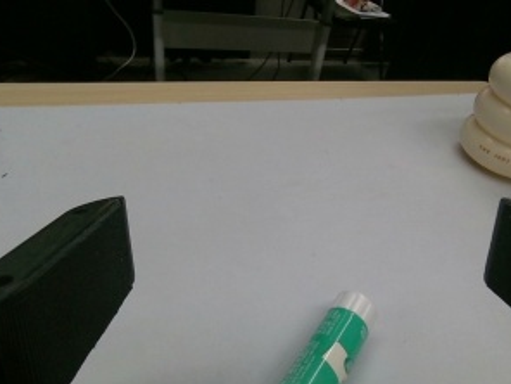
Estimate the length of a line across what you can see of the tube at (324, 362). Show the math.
Real size ~ 2.3 cm
Endpoints: (306, 350), (346, 376)
Size in the image = sqrt((346 - 306)**2 + (376 - 350)**2) = 48 px
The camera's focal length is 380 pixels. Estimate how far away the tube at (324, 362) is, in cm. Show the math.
Depth = focal length * real size / size in the image = 380 * 2.3 / 48 = 18.2 cm
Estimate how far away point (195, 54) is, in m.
2.01
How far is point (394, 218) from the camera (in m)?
0.31
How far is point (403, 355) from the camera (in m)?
0.21
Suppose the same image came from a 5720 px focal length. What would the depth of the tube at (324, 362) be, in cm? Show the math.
Depth = focal length * real size / size in the image = 5720 * 2.3 / 48 = 274.1 cm
